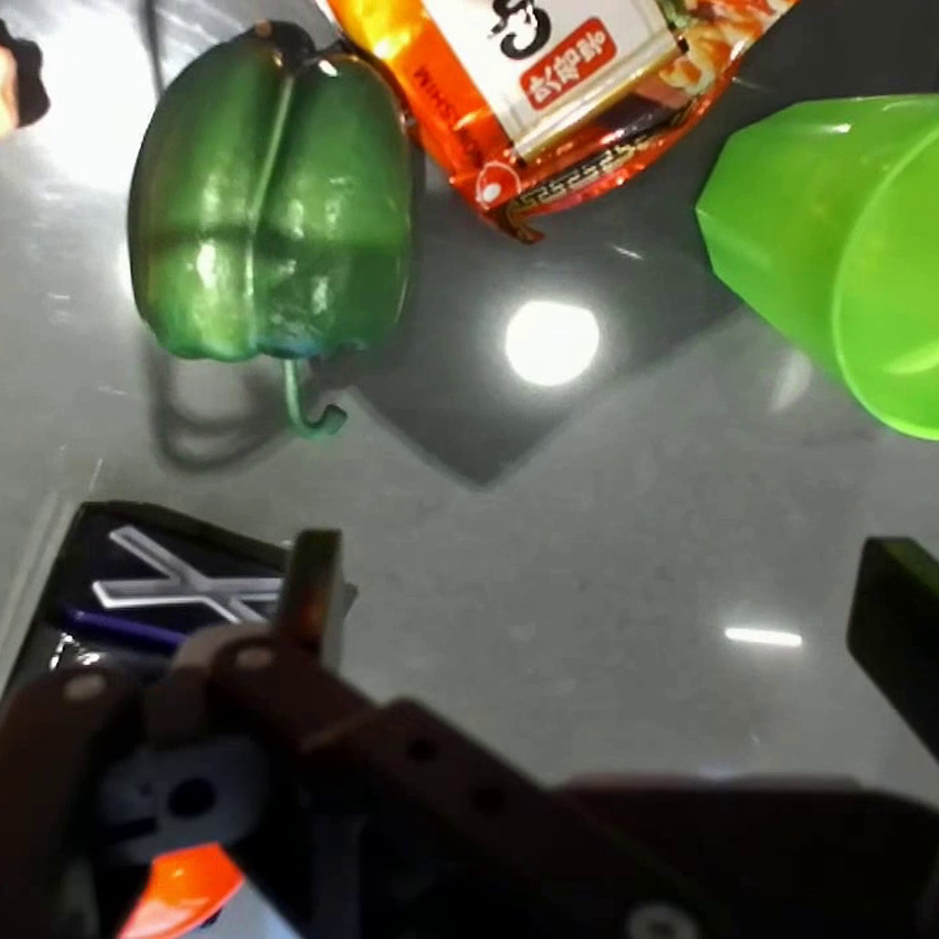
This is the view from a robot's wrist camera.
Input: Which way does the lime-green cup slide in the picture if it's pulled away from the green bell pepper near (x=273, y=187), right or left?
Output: Right.
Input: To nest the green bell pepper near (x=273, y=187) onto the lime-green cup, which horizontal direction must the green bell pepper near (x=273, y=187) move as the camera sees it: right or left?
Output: Right.
